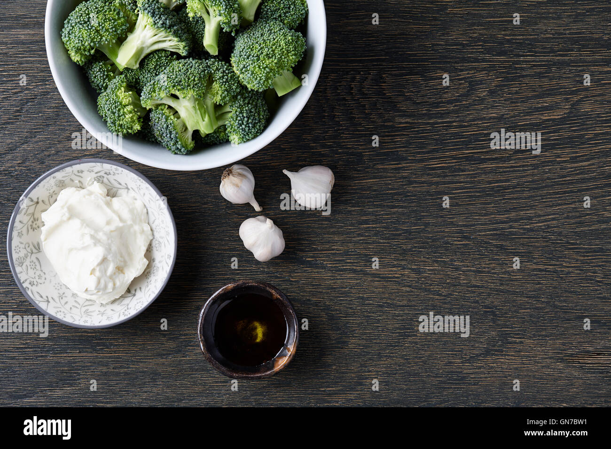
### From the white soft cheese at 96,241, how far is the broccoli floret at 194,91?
Around 148 millimetres.

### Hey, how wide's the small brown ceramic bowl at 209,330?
Around 81 millimetres.

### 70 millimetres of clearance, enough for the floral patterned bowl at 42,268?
No.

